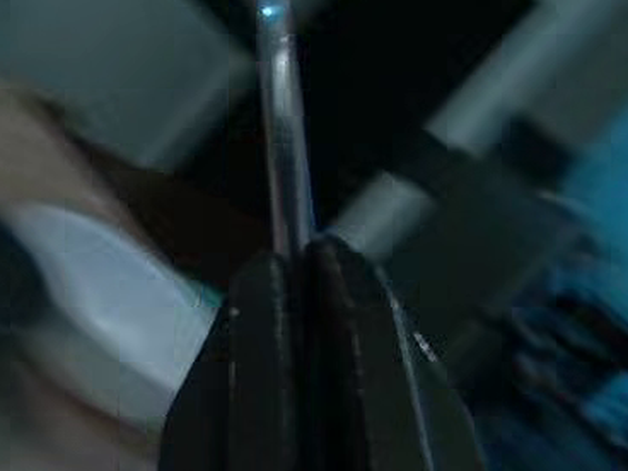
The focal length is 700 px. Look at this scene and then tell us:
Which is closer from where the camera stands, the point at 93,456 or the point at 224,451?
the point at 224,451

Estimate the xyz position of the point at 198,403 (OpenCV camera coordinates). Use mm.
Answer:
(-12, 18, 75)

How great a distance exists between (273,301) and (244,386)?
15 mm

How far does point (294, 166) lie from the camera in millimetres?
106

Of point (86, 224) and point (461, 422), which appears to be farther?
point (86, 224)

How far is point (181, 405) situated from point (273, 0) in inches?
2.81

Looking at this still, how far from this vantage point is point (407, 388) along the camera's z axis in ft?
0.24

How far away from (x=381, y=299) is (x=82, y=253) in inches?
15.39

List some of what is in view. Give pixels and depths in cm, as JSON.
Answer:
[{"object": "fork", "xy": [272, 16], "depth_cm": 11.5}]

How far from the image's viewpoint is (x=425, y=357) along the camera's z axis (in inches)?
3.21

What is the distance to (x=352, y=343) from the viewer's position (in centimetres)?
7.8

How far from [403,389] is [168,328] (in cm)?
39.9

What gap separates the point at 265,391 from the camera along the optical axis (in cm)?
7.2

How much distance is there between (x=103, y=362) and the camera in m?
0.34

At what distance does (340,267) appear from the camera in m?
0.09

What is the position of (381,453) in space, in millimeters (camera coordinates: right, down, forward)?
(6, 20, 66)

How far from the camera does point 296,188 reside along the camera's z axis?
10.4 cm

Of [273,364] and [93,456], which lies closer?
[273,364]
